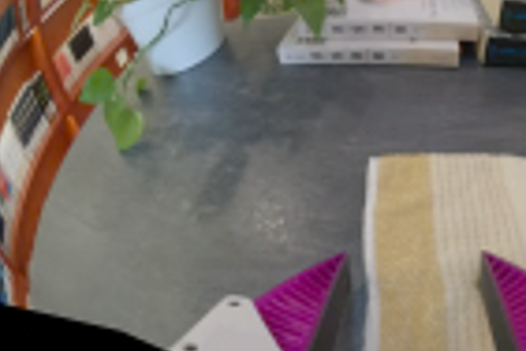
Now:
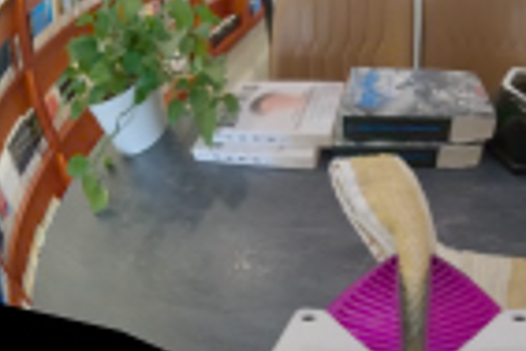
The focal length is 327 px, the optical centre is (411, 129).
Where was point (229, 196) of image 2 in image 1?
[346, 99]
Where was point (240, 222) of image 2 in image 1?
[375, 129]
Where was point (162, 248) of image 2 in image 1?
[244, 181]
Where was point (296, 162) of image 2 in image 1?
[435, 57]
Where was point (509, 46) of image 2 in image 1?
out of view
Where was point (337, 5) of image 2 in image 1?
out of view
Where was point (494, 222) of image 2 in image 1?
out of view
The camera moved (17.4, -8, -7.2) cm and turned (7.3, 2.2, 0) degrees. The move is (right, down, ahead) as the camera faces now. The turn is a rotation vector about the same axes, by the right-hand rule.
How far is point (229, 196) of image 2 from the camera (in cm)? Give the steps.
In image 1: (346, 99)
Lens distortion: too large to triangulate
Depth by eye: about 39.4 cm
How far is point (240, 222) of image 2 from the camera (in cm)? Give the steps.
In image 1: (375, 129)
Lens distortion: too large to triangulate
Depth by eye: about 36.3 cm
